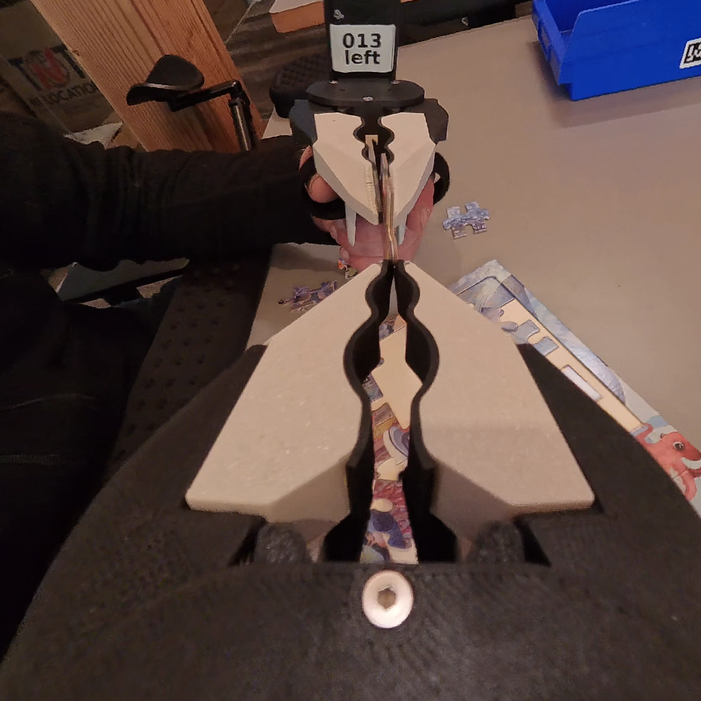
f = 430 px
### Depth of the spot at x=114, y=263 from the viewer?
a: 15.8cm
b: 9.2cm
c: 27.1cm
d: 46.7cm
d

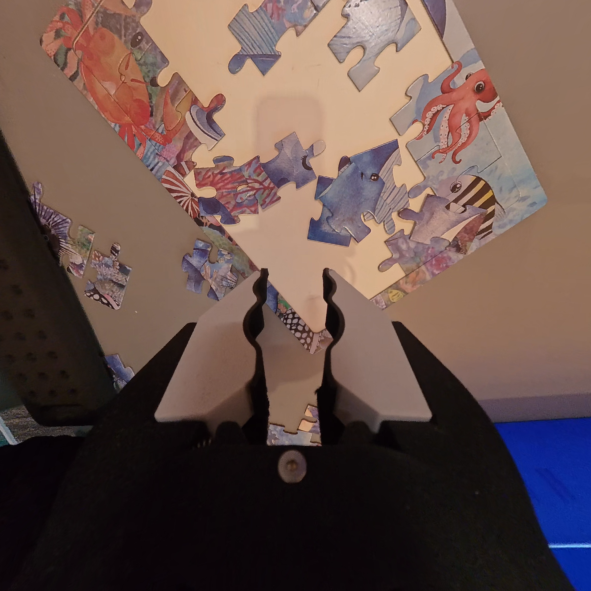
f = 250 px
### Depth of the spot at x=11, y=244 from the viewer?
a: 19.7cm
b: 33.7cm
a

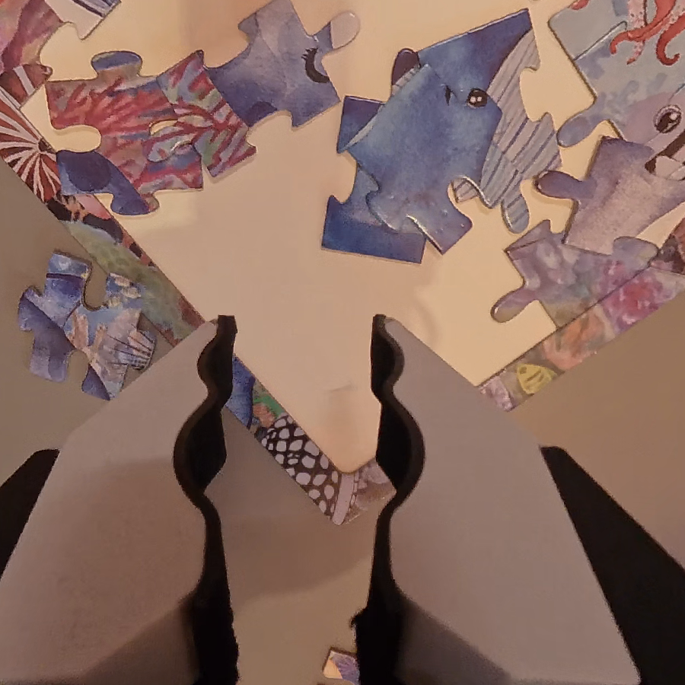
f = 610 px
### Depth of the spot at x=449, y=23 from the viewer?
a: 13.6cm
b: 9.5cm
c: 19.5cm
c

